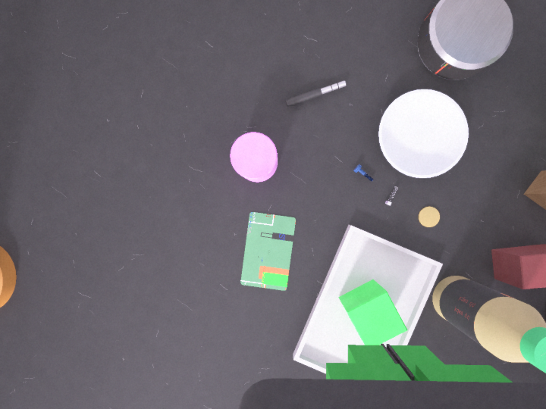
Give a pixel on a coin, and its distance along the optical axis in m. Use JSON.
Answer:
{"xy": [428, 216], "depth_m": 0.335}

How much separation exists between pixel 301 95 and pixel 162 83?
6.37 inches

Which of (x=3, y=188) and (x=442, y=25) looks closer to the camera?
(x=442, y=25)

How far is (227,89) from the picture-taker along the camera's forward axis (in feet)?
1.117

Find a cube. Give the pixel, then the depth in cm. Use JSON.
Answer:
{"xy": [372, 313], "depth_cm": 29.3}

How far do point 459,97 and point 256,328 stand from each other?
1.158 ft

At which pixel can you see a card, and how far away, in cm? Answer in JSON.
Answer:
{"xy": [268, 251], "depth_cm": 34.2}

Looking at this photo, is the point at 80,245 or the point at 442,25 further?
the point at 80,245

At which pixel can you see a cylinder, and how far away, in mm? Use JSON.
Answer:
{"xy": [254, 157], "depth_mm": 291}

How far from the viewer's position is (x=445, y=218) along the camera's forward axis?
13.24 inches

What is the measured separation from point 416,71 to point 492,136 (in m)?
0.113

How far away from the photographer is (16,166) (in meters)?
0.349

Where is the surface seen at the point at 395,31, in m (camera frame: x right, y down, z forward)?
(0.139, -0.197, 0.334)

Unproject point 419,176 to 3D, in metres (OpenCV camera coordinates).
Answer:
(0.158, -0.030, 0.316)

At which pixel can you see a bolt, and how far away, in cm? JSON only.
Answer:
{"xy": [362, 172], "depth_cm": 33.1}

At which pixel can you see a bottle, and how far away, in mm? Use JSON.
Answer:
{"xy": [493, 320], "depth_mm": 249}

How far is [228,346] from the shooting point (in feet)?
1.134

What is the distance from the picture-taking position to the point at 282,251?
34.1 centimetres

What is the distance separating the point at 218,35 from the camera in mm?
340

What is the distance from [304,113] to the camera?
0.338 metres

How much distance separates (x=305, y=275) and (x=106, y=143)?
0.279 meters

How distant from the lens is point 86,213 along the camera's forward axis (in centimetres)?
34.7
